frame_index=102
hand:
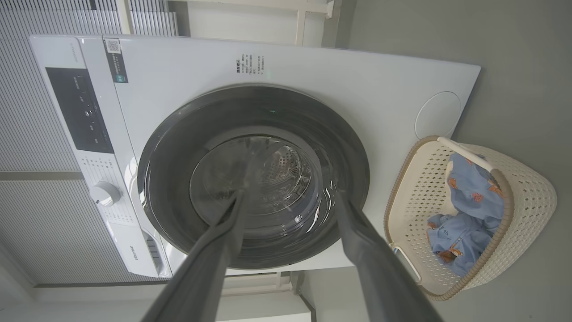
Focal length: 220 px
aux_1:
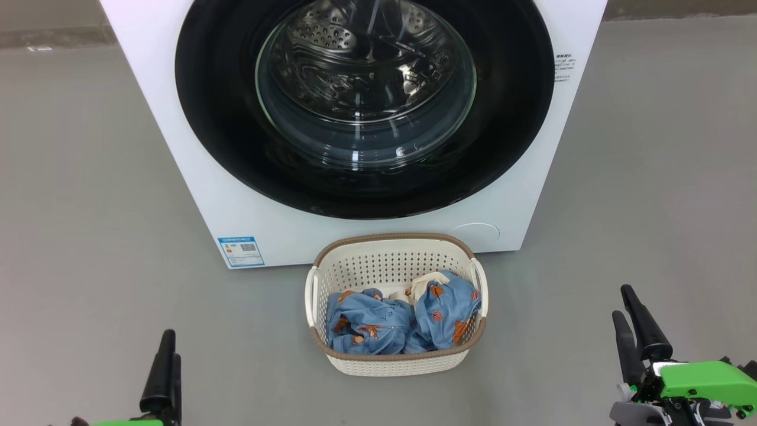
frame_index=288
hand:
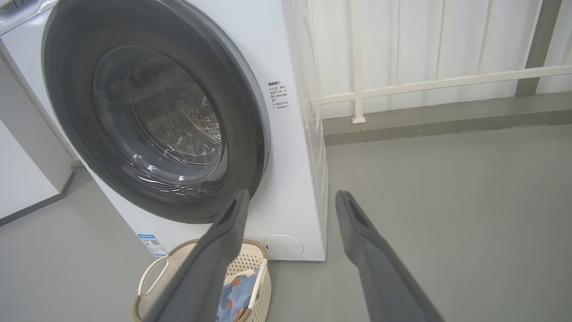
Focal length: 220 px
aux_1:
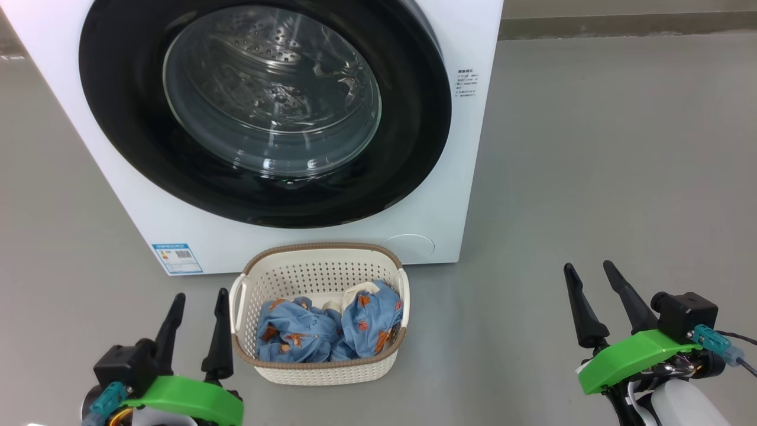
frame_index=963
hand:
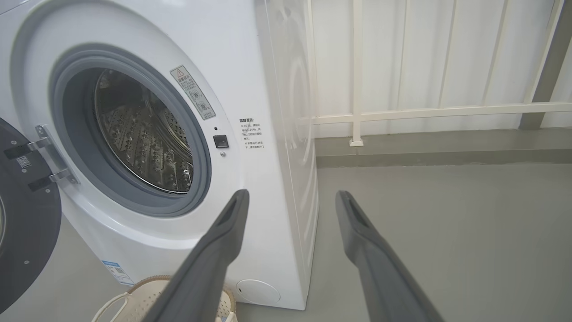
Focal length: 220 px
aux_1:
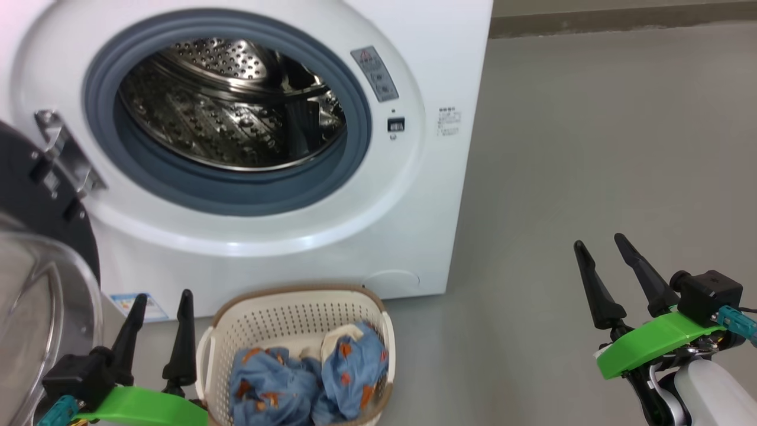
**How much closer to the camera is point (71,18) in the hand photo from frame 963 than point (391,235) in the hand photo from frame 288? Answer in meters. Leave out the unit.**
0.364

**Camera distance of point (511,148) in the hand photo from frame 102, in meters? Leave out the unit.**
0.398

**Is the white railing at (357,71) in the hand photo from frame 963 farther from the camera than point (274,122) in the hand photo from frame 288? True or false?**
true

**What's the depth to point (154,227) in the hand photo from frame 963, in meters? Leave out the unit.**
0.520

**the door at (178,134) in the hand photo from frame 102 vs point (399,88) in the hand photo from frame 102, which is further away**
point (399,88) in the hand photo from frame 102

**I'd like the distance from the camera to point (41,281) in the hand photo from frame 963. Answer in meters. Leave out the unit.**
0.772

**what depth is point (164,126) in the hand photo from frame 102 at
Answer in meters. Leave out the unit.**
0.363

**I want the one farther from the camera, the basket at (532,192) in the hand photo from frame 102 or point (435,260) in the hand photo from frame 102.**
point (435,260) in the hand photo from frame 102

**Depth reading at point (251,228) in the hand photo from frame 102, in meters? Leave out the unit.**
0.602

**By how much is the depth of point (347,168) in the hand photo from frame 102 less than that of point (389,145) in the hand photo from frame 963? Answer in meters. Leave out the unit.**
0.715

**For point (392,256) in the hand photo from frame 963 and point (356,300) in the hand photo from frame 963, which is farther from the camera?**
point (356,300) in the hand photo from frame 963

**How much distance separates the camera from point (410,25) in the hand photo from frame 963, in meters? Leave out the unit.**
0.944

